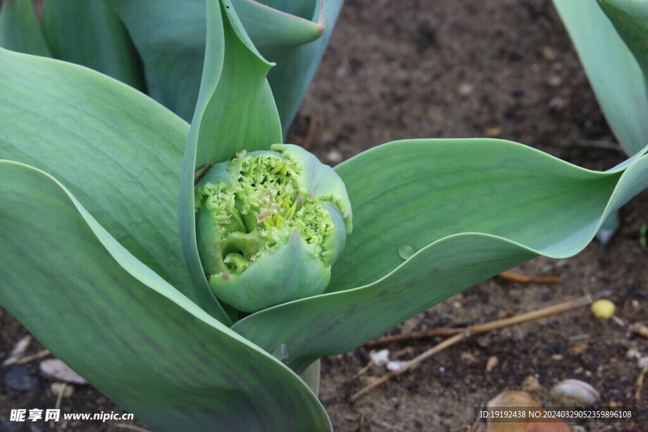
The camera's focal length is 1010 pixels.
How far away does the green flower bud located at x=270, y=226 sit from the point where this was shot, in millimetres? Use a full sentence. -> The green flower bud located at x=270, y=226 has a depth from the camera of 221 mm.
Measure the straight-line distance from the green flower bud located at x=270, y=226 to the dry twig located at x=479, y=330. [millimetres] Use a full sentence. -> The distance separating the green flower bud located at x=270, y=226 and the dry twig located at x=479, y=330 is roughly 121 mm.
Please report the distance between the lens and the dry twig located at x=479, y=330. [millimetres] Use a full sentence. -> From the viewpoint of this photo, the dry twig located at x=479, y=330 is 320 mm away.
Does the camera see pixel x=441, y=117 from a shorter distance than pixel x=490, y=364? -> No
depth check: the small pebble located at x=574, y=393 vs pixel x=462, y=248, which is farther
Use a full sentence. -> Comparing pixel x=462, y=248 and the small pebble located at x=574, y=393, the more distant object is the small pebble located at x=574, y=393.
What distance separates pixel x=86, y=79 from the camera, in millimetres? Use a full sentence. -> Pixel x=86, y=79 appears at a camera distance of 243 mm.
